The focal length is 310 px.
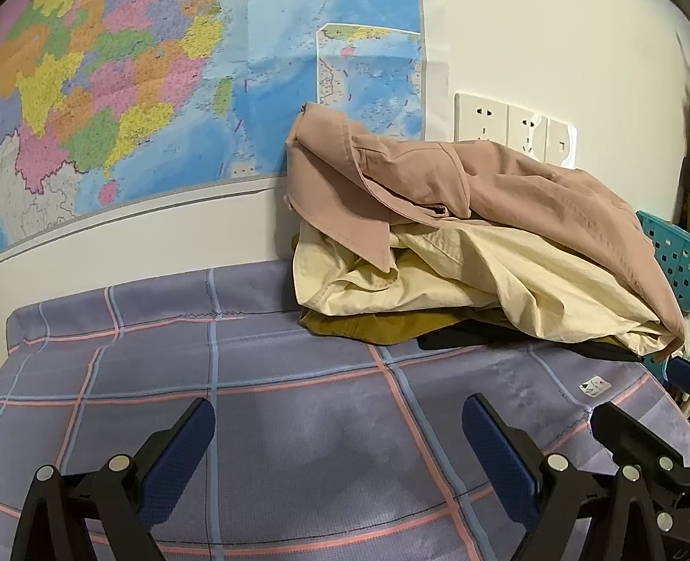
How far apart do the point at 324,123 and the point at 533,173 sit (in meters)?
0.241

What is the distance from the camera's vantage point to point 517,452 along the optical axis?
2.59 inches

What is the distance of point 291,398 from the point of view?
0.820 feet

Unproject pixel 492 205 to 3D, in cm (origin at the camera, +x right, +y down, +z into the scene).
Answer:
(14.2, -7.5, 26.7)

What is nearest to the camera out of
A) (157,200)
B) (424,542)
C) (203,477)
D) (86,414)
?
(424,542)

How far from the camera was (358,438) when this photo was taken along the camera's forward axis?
0.705ft

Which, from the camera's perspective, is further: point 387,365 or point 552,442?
point 387,365

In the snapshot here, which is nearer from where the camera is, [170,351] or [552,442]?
[552,442]

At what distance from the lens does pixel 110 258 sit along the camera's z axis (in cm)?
33.0

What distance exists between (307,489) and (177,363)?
19.7 centimetres

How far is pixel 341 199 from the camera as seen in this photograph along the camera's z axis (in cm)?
26.6

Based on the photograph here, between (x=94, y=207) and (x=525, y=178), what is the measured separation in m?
0.510

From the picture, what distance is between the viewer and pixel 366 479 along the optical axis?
0.182 meters

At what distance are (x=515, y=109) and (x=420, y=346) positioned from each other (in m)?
0.362

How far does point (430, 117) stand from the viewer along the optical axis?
0.338 metres

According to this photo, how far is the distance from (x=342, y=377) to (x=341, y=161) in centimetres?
18.9

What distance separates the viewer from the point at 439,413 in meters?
0.232

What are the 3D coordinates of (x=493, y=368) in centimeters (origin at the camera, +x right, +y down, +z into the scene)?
(15.0, 8.5, 27.4)

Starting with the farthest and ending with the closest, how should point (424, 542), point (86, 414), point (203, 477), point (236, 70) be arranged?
point (236, 70)
point (86, 414)
point (203, 477)
point (424, 542)

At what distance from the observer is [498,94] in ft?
1.081

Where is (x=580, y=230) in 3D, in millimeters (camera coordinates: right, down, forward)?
(223, -54, 226)

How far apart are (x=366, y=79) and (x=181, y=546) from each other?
47.0 cm
